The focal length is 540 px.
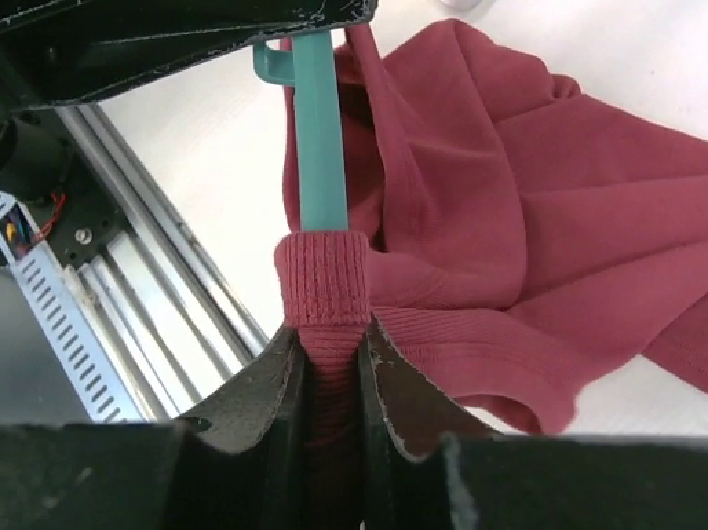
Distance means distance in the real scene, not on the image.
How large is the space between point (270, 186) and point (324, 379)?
327 millimetres

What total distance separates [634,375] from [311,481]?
28.0cm

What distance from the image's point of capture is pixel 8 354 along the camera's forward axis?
1.537 ft

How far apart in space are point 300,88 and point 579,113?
0.858ft

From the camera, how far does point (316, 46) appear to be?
12.8cm

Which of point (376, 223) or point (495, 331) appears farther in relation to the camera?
point (376, 223)

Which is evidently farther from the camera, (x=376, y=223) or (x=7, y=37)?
(x=376, y=223)

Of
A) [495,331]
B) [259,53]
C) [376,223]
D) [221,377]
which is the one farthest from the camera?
[221,377]

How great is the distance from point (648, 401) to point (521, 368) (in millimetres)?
96

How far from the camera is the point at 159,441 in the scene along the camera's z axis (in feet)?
0.11

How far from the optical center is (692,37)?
1.124 feet

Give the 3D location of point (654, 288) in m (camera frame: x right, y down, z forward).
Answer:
(0.165, 0.013, 0.296)

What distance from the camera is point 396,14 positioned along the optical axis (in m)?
0.41

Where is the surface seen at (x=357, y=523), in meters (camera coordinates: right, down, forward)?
(0.001, 0.049, 0.103)

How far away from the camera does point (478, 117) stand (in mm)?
332

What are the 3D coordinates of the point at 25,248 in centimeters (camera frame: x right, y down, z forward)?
(-29.7, -1.5, 48.1)

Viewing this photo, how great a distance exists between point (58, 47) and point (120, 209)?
363 millimetres

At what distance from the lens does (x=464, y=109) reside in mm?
337

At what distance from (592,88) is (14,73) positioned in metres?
0.35

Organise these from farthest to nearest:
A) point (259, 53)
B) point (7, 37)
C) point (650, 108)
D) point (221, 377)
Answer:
point (221, 377), point (650, 108), point (259, 53), point (7, 37)

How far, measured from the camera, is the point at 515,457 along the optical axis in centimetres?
3.3

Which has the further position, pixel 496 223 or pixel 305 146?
pixel 496 223

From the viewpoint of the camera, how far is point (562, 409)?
0.29m
